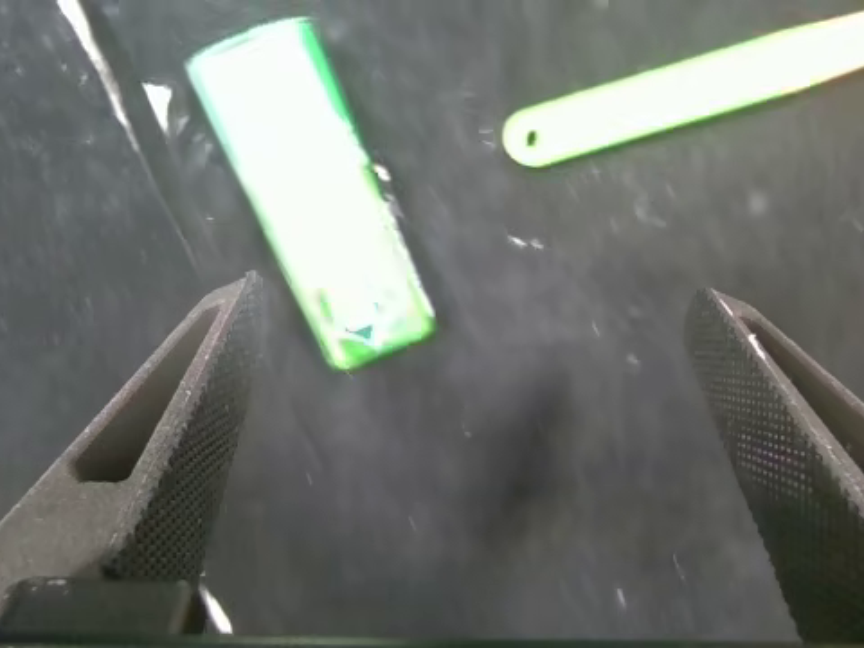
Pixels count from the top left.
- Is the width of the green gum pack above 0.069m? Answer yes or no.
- No
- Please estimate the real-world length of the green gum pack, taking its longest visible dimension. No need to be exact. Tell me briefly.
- Maybe 0.08m.
